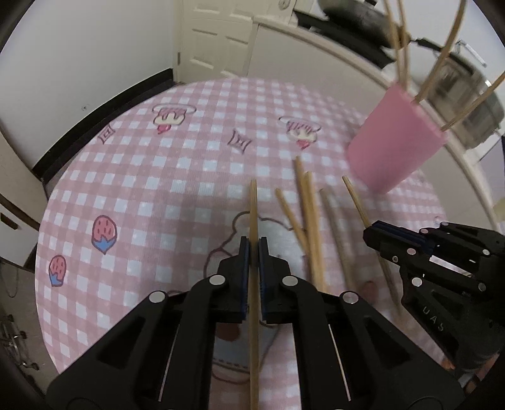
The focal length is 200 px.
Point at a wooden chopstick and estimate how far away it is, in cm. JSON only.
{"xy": [300, 235], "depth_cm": 15.1}
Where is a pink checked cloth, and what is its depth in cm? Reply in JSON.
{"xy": [146, 211], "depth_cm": 13.8}
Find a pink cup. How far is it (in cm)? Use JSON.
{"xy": [398, 137], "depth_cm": 13.7}
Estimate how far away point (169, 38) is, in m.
1.010
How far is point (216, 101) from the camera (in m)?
0.217
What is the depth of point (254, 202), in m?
0.153
